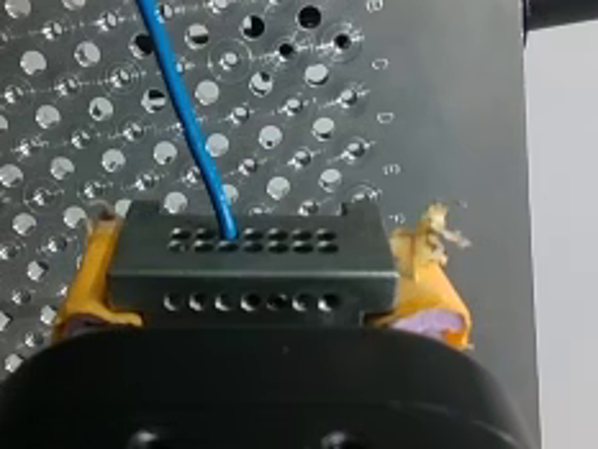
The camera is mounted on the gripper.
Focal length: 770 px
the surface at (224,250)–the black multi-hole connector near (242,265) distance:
0.2 in.
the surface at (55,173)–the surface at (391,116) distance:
5.2 in.
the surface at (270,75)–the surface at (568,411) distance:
8.4 in.
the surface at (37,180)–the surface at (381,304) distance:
8.3 in.
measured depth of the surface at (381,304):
4.5 in.
